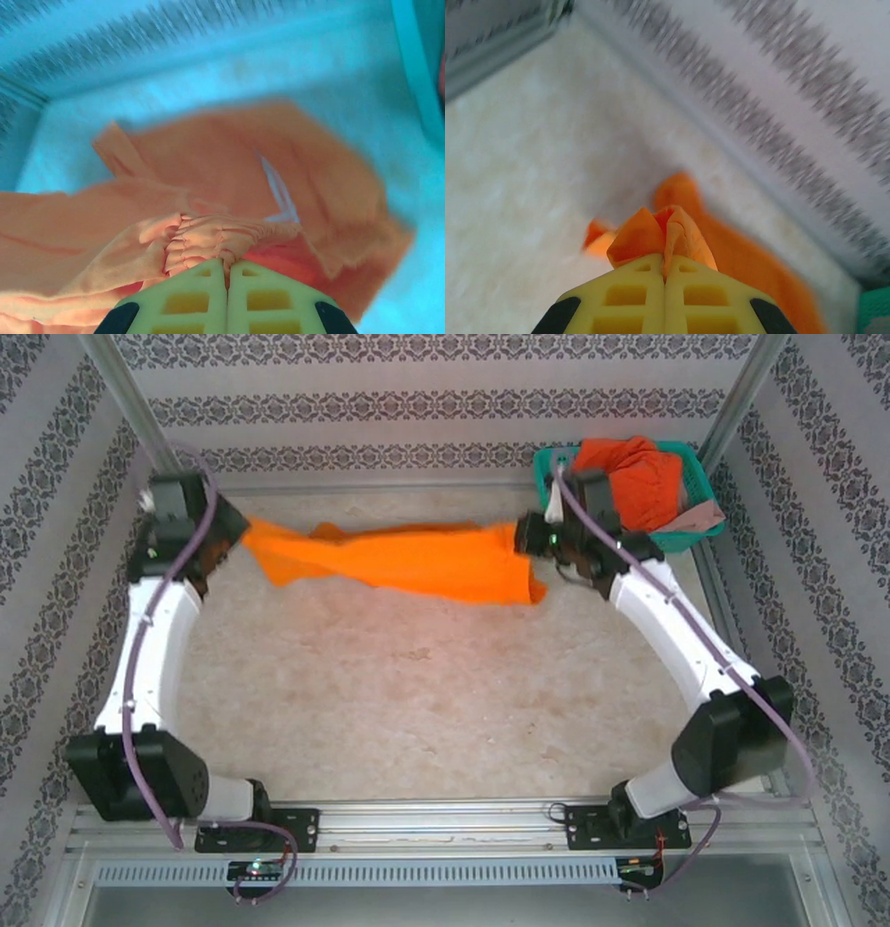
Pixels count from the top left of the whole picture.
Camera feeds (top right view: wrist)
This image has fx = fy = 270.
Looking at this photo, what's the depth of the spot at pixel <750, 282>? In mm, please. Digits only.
459

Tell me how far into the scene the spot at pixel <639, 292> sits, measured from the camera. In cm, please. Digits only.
7.2

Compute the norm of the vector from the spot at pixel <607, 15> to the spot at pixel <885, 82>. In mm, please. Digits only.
432

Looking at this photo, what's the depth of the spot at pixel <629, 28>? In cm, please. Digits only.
46.8

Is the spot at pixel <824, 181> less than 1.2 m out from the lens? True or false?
true

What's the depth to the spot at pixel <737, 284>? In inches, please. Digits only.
2.8

